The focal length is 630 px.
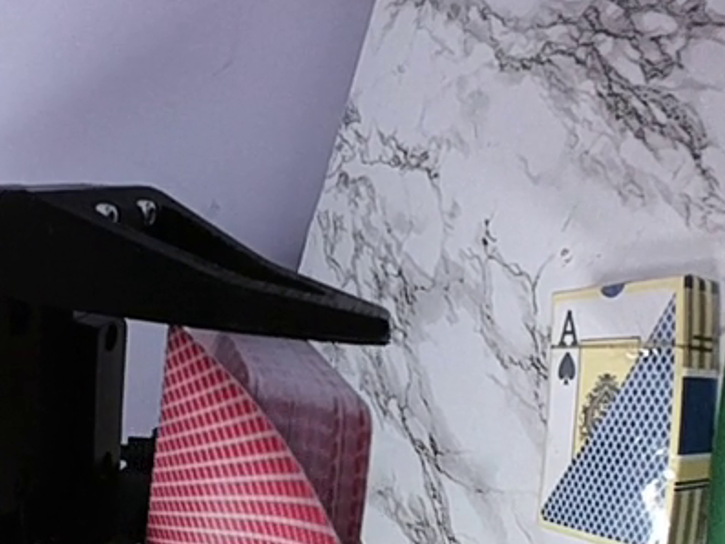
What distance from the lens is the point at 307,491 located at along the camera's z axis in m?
0.085

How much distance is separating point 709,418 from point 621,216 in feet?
0.292

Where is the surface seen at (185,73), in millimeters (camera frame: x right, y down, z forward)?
(-151, -173, 513)

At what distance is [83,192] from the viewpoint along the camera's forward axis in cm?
12.2

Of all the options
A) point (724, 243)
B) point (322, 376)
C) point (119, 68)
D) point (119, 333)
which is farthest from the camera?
point (119, 68)

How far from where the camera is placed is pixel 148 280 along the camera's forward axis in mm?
112

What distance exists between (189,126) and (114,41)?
0.339 feet

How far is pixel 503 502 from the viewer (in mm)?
272

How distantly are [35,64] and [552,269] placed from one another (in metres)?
0.443

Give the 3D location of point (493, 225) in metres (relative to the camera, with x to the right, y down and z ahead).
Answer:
(0.066, -0.024, 0.313)

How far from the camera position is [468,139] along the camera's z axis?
1.135 feet

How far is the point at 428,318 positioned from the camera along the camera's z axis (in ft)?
1.185

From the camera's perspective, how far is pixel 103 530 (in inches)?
5.69

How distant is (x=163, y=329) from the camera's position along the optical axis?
626mm

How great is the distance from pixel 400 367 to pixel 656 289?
210 mm

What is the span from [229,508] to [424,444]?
257 millimetres

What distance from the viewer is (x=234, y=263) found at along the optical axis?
0.148m

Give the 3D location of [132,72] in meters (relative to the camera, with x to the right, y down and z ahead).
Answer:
(-0.194, -0.174, 0.497)

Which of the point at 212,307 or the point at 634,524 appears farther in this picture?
the point at 634,524

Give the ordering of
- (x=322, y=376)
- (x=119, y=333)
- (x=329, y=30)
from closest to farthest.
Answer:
(x=322, y=376) → (x=119, y=333) → (x=329, y=30)

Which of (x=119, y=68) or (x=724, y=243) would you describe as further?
(x=119, y=68)

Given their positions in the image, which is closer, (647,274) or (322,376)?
(322,376)

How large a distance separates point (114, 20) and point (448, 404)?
402 millimetres
